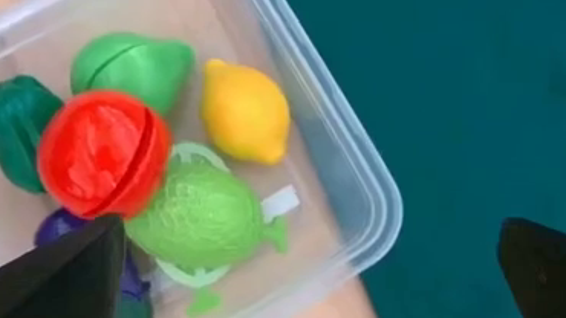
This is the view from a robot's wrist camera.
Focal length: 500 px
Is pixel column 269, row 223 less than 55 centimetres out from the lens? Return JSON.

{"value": true}

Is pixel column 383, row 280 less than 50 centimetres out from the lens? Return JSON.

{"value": true}

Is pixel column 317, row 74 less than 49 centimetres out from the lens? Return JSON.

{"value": true}

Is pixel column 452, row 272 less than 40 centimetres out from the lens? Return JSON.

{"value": true}

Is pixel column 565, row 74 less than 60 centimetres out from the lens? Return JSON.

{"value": true}

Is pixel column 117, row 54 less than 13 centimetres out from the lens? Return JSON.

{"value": false}

